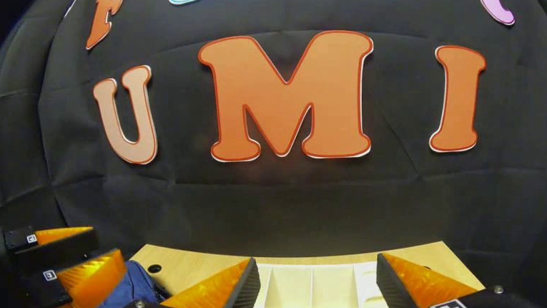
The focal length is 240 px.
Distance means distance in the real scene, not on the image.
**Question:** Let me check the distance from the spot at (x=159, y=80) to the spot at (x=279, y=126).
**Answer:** Approx. 308 mm

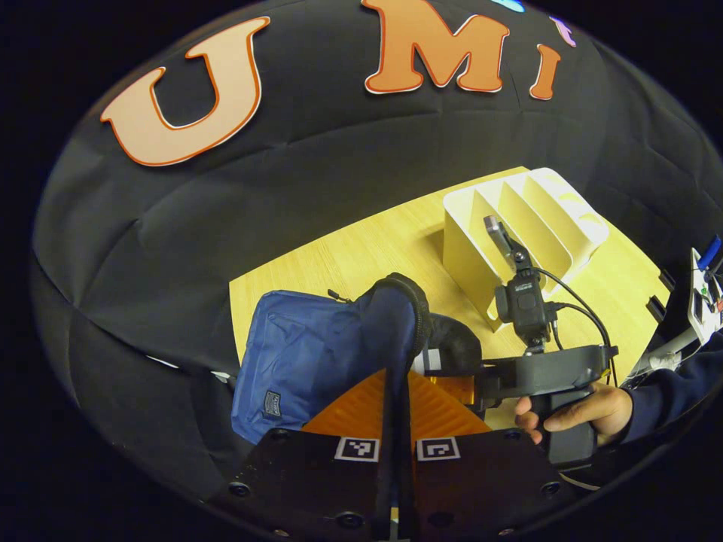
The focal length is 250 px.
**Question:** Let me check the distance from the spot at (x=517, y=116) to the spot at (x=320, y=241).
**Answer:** Approx. 722 mm

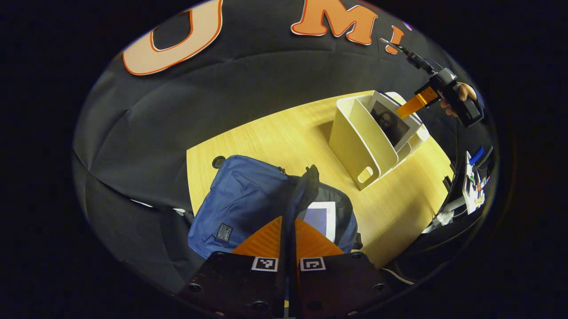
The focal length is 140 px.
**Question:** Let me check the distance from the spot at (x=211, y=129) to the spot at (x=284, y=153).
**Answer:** Approx. 307 mm

